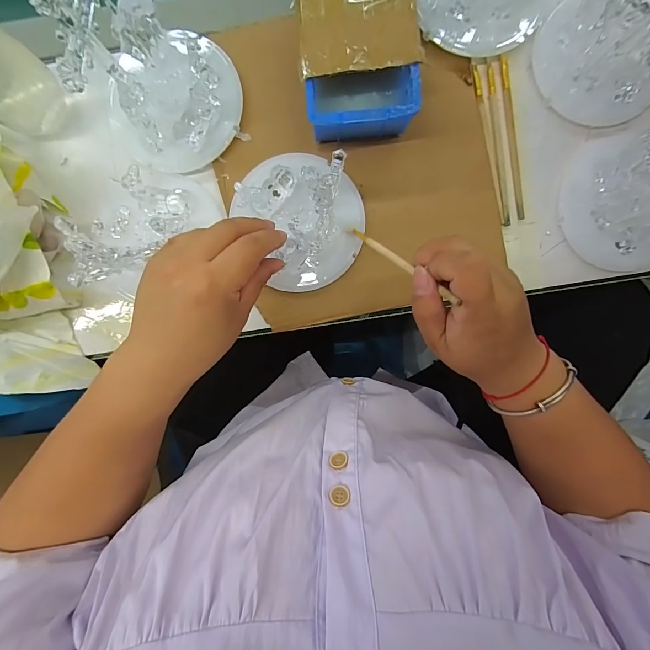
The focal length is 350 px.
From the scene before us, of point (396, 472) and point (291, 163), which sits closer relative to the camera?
point (396, 472)

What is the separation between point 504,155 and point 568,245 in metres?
0.11

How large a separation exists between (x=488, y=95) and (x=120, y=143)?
36.9cm

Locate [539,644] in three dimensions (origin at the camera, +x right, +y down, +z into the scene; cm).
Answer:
(9.9, 14.8, 16.0)

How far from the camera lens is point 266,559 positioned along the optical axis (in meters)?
0.19

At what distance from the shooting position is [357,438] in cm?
25.5

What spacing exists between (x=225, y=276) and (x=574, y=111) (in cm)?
39.5

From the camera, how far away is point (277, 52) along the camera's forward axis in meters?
0.33

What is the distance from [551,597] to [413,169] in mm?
332

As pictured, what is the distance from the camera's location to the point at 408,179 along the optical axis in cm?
33.6

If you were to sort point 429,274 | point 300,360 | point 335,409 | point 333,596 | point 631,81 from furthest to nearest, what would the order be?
point 300,360 > point 631,81 > point 335,409 > point 429,274 > point 333,596

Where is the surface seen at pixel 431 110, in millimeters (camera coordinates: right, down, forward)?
(104, -210, 338)

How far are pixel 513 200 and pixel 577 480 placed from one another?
25.7 cm

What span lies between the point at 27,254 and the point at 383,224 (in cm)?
32.4

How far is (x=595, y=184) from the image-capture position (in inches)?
13.47

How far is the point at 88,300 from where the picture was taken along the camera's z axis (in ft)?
1.16

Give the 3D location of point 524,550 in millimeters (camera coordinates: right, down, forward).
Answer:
(113, 127, 195)

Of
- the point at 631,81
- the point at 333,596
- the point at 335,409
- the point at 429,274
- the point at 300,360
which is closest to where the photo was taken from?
the point at 333,596

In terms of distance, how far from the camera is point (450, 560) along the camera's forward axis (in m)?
0.18

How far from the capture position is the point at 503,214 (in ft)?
1.14

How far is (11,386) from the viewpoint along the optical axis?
361mm

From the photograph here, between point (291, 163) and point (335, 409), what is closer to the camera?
point (335, 409)
